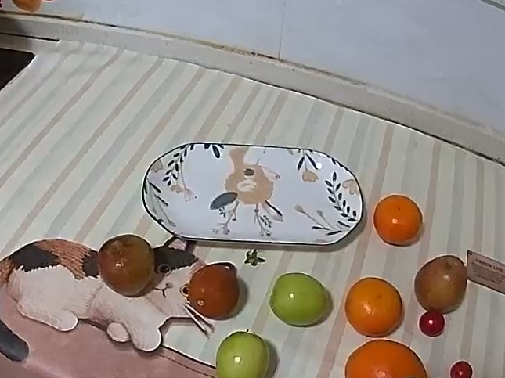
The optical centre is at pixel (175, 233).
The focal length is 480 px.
What are the camera-frame x, y, z coordinates of the green apple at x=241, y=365, in millimeters? The axes are x forward, y right, z down. -> (442, 56, 118)
